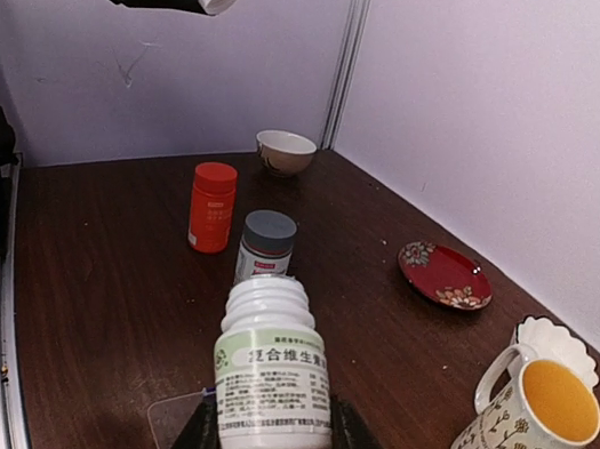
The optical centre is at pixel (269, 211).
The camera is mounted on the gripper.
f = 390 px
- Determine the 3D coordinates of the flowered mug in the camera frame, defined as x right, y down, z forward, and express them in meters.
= (0.179, 0.144, 0.209)
